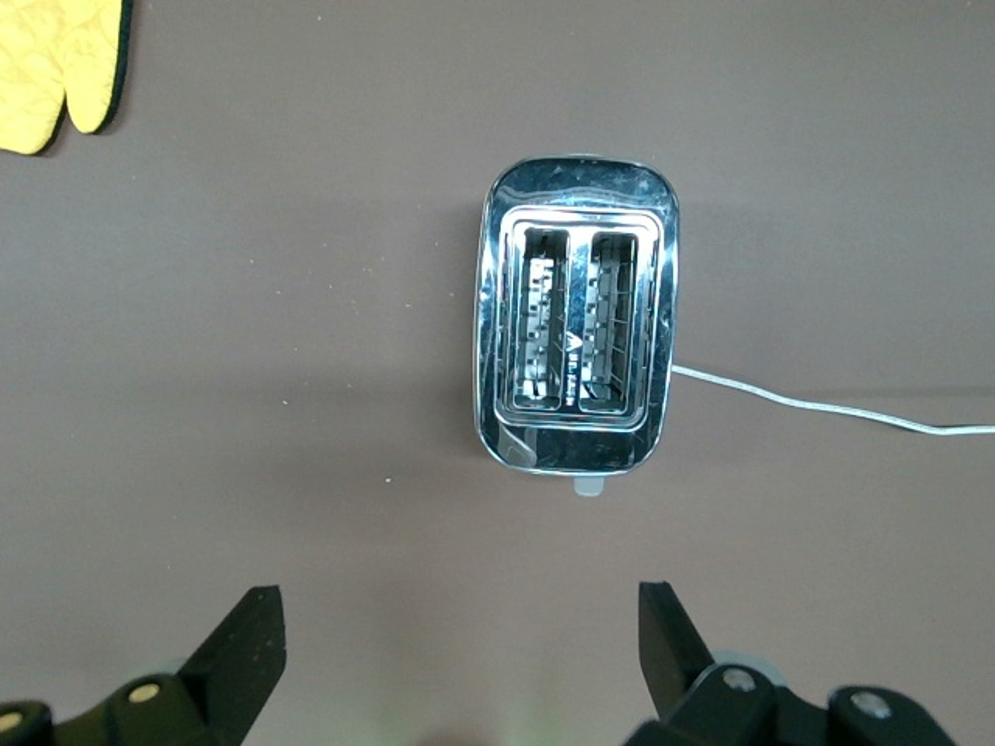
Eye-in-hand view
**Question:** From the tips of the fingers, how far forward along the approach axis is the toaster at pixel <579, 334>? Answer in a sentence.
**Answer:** Along the gripper's pointing direction, the toaster at pixel <579, 334> lies ahead of the fingertips by 31.0 centimeters.

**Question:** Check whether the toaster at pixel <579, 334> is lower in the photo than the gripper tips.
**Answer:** No.

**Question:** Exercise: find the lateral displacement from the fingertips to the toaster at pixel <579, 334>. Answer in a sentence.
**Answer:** The lateral offset of the toaster at pixel <579, 334> from the gripper fingertips is 7.4 centimeters to the right.

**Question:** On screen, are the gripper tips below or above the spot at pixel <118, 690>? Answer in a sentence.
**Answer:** The gripper tips appear above the spot at pixel <118, 690> in the photo.

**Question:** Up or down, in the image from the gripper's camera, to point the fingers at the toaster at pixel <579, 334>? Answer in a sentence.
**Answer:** To point right at the toaster at pixel <579, 334>, the image-frame shift for the gripper is up.

